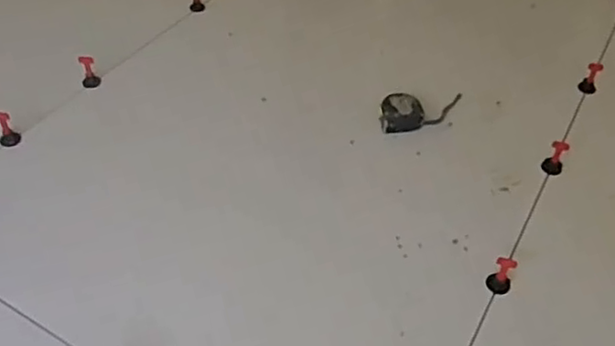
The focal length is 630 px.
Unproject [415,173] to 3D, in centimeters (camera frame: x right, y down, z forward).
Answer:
(16.7, 0.1, 97.7)

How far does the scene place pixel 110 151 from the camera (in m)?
0.998

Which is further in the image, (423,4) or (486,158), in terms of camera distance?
(423,4)

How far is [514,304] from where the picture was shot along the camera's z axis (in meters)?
0.813

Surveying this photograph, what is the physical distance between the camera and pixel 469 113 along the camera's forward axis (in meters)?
1.083

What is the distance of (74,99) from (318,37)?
46.7 centimetres

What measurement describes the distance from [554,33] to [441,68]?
12.66 inches

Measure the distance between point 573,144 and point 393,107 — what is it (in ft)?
0.972

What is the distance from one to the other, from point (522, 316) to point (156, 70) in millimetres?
756

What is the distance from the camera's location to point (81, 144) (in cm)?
100.6

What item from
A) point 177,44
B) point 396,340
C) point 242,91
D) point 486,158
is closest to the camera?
point 396,340

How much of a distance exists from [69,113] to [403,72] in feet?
1.916

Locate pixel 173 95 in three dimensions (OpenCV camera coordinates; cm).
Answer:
(-23.8, -13.8, 111.6)

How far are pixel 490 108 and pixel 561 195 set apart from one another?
0.671ft

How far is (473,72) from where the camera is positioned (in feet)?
3.754

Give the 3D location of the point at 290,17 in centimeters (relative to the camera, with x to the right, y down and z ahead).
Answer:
(-3.4, -31.5, 127.5)

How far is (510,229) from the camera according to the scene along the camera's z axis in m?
0.903

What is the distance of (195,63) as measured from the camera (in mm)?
1180

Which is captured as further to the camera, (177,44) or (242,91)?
(177,44)

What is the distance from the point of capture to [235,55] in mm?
1195

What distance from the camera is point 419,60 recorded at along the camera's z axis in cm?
115.2

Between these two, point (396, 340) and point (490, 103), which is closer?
point (396, 340)

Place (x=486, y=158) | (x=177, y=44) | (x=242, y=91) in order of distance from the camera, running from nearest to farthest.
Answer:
(x=486, y=158)
(x=242, y=91)
(x=177, y=44)
